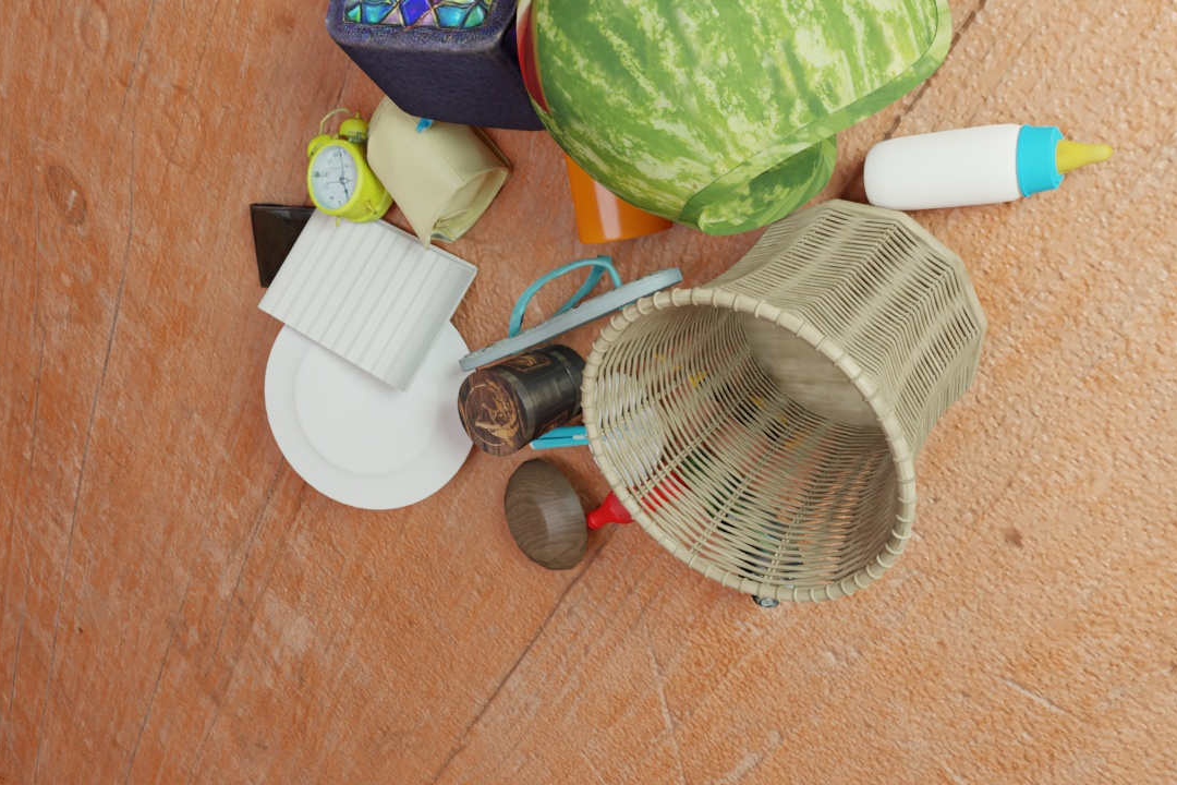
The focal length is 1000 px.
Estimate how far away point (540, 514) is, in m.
0.979
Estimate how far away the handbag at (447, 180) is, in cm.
93.8
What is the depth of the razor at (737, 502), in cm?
85.0
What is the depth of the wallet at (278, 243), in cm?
113.0
